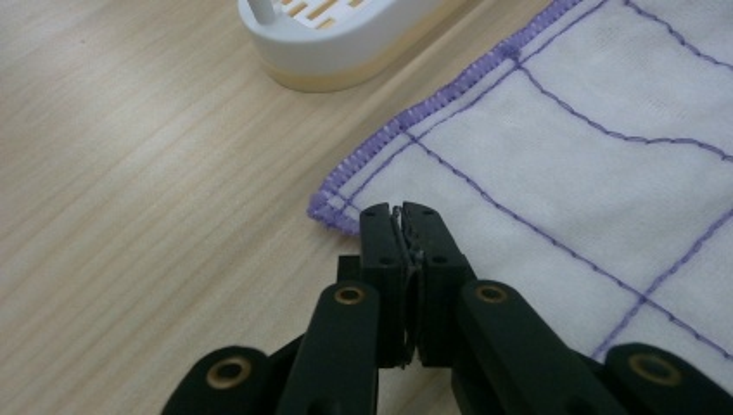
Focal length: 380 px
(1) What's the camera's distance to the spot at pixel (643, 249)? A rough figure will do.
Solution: 4 inches
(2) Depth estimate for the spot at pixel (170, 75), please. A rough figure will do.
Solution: 7 inches
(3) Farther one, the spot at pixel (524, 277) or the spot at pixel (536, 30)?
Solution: the spot at pixel (536, 30)
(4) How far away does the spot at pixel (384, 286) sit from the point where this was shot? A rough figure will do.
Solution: 3 inches
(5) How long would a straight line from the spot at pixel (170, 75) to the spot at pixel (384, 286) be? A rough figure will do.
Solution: 6 inches
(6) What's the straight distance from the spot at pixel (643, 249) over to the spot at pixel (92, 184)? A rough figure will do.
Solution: 7 inches
